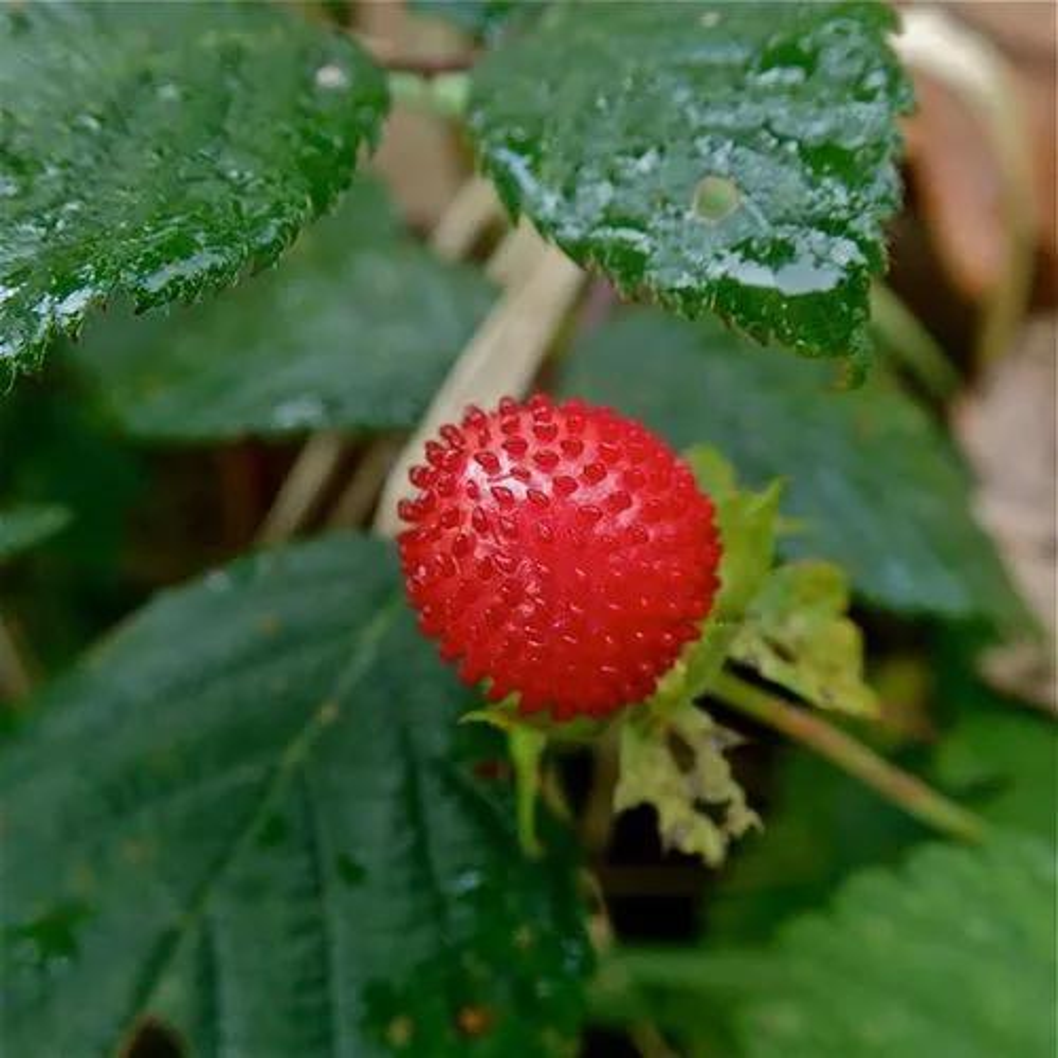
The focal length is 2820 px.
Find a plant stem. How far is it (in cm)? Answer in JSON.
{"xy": [851, 758], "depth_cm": 12.8}
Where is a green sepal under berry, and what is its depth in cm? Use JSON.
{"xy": [743, 635], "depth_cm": 10.4}
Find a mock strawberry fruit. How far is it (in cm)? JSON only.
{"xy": [557, 553], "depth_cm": 9.5}
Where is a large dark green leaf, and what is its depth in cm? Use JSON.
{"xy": [822, 455], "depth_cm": 13.3}
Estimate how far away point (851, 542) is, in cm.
12.9
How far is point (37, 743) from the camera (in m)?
0.12
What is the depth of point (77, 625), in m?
0.16
